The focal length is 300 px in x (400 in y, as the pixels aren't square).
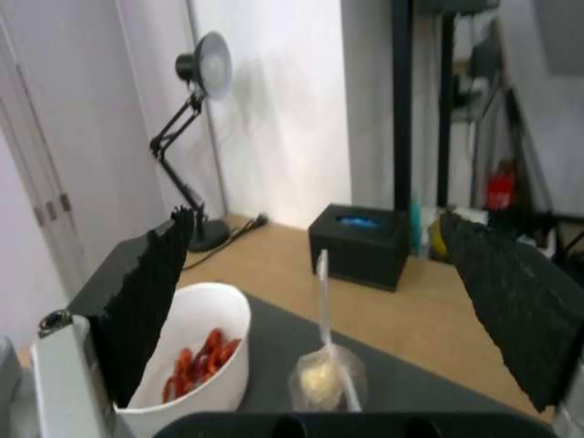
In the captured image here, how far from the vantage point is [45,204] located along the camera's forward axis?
83.6cm

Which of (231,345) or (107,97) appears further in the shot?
(107,97)

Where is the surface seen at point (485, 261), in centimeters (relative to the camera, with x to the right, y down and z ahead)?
(6.2, 1.0, 9.7)

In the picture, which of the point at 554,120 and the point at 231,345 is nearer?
the point at 231,345

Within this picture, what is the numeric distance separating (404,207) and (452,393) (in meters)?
0.386

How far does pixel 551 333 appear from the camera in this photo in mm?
75

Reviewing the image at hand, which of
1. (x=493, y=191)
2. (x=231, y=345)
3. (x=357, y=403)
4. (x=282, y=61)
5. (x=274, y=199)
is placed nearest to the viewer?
(x=357, y=403)

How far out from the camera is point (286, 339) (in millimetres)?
580

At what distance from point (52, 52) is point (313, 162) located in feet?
2.705

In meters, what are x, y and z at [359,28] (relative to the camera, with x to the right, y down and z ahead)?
(0.145, -0.329, 0.675)

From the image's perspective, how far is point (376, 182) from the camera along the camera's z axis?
830 millimetres

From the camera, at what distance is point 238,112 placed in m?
0.917

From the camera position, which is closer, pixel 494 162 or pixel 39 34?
pixel 39 34

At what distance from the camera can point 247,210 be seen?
1.034 m

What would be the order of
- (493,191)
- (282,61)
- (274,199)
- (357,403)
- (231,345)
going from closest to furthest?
(357,403) < (231,345) < (282,61) < (274,199) < (493,191)

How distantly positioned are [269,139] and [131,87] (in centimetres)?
63.3

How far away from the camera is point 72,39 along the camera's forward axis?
923 mm

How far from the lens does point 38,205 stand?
818 mm

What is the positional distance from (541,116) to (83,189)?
9.229ft

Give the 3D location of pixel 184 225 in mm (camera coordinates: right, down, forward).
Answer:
(-43, 1, 116)

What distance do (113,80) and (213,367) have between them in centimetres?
93.8

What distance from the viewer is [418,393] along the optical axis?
452mm

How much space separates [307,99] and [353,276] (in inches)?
13.49
